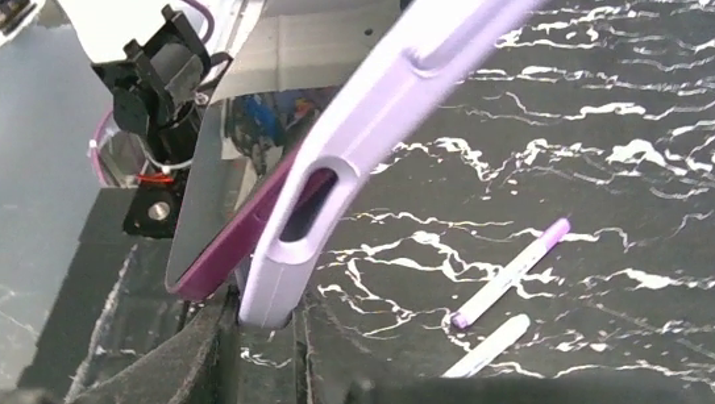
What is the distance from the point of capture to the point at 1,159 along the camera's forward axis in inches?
23.35

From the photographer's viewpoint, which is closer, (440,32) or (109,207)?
(440,32)

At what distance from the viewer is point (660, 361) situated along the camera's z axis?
394mm

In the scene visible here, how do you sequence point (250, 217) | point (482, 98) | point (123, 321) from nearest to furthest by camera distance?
point (250, 217), point (123, 321), point (482, 98)

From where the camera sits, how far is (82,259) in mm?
492

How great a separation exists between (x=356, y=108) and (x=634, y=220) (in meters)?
0.443

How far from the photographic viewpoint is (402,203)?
49.7cm

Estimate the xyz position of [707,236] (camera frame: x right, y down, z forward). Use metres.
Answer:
(0.258, 0.026, 0.450)

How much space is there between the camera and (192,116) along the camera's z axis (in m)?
0.518

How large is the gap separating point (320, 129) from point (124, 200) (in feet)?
1.648

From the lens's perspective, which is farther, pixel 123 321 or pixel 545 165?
pixel 545 165

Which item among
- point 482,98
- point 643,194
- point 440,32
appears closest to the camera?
point 440,32

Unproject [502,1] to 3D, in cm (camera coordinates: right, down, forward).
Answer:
(1.6, -2.2, 6.5)

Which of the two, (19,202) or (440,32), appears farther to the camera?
(19,202)

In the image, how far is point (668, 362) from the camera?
0.393 metres

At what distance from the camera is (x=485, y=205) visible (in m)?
0.487

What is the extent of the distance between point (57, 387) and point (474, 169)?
38.8cm

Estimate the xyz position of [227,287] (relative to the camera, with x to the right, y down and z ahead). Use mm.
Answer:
(-29, 19, 125)

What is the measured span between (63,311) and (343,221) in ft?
0.825

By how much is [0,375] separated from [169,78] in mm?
278

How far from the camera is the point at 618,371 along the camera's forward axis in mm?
391

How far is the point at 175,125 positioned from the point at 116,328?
0.182 meters

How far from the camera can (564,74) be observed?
0.575 meters
